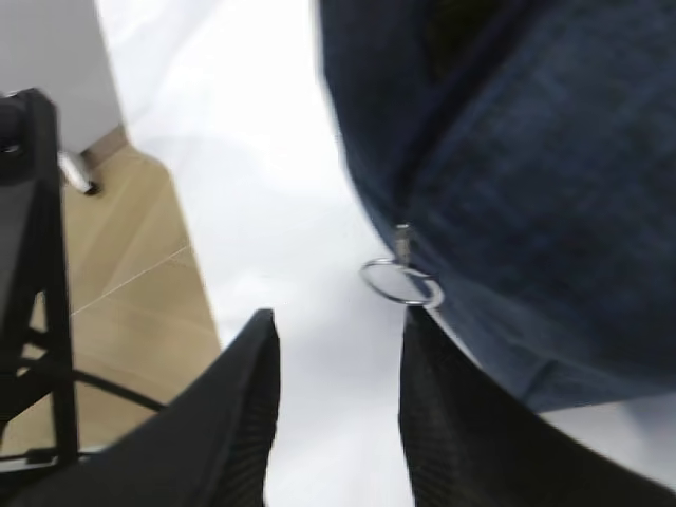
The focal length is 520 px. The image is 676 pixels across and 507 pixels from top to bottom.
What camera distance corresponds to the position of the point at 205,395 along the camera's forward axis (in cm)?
8.3

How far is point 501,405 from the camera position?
0.262 ft

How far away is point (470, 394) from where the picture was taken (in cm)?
8.2

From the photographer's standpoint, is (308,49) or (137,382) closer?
(308,49)

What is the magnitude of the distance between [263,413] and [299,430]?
166 millimetres

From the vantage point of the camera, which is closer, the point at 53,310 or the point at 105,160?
the point at 53,310

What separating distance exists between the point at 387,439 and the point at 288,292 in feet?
0.323

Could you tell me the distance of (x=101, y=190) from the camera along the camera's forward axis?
5.783 ft

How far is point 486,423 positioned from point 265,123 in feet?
1.068

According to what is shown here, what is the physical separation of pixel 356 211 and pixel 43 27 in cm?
136.4

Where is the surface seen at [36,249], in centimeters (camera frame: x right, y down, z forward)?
(-22.3, 1.1, 38.3)

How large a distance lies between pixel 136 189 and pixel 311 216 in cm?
152.8

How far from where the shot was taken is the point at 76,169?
1761mm

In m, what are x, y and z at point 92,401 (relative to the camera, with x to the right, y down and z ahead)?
(-0.635, 0.428, 1.338)

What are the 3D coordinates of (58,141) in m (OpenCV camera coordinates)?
(-0.234, -0.078, 0.434)

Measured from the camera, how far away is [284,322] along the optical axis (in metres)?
0.285

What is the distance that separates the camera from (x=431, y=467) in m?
0.088

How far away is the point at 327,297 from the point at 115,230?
1.523 metres

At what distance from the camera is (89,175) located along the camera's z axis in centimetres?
180.4

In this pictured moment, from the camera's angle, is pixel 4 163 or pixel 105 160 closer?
pixel 4 163

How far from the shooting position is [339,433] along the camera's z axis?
243mm

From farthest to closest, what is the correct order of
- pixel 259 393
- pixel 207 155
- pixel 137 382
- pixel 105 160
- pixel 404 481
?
pixel 105 160 → pixel 137 382 → pixel 207 155 → pixel 404 481 → pixel 259 393

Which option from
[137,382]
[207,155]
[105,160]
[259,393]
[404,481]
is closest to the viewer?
[259,393]
